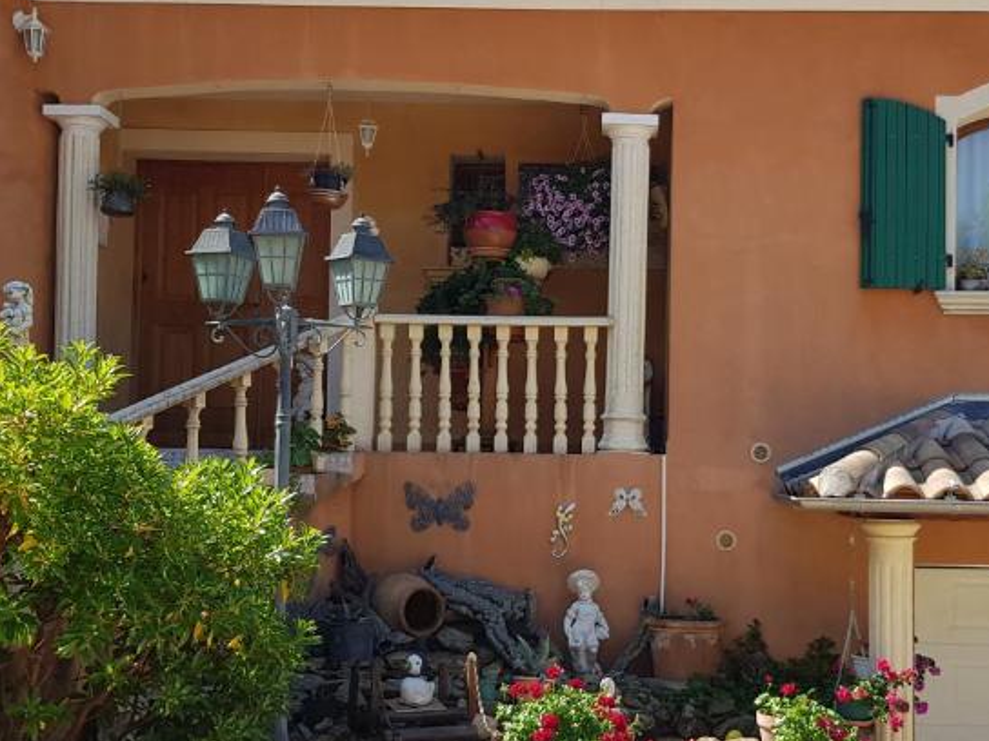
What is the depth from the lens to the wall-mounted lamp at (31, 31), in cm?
898.4
